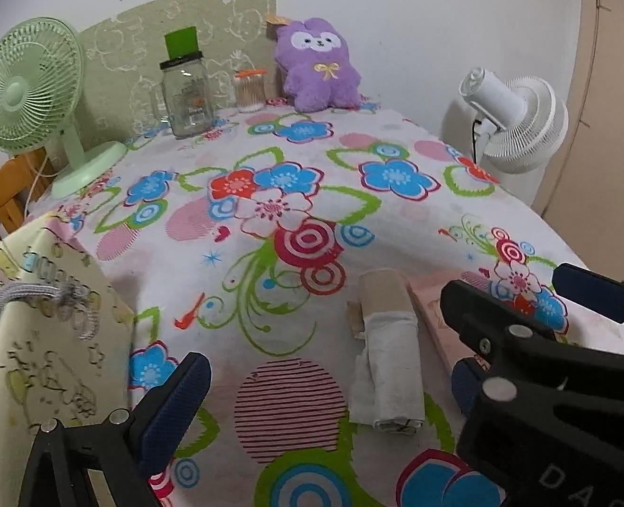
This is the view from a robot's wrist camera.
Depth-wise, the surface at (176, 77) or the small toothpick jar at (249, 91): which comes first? The surface at (176, 77)
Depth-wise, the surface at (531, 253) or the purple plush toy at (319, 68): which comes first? The surface at (531, 253)
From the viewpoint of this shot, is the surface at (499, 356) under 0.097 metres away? Yep
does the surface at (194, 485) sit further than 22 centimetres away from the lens Nope
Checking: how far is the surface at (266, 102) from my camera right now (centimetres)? 53.1 centimetres
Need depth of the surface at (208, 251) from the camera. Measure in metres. 0.219 metres
